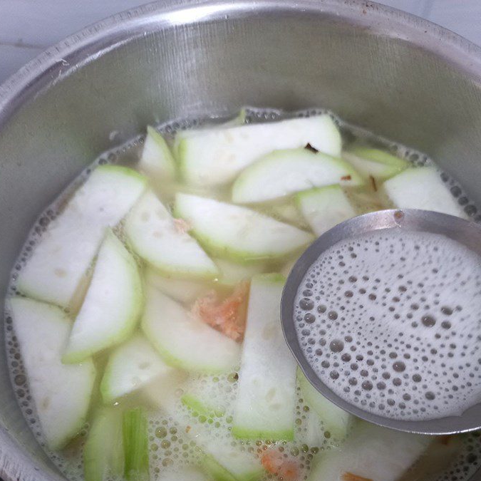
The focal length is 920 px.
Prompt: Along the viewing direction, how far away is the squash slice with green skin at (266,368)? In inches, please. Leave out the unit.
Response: 13.1

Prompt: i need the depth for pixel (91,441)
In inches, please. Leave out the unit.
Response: 12.7

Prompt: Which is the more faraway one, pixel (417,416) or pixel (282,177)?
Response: pixel (282,177)

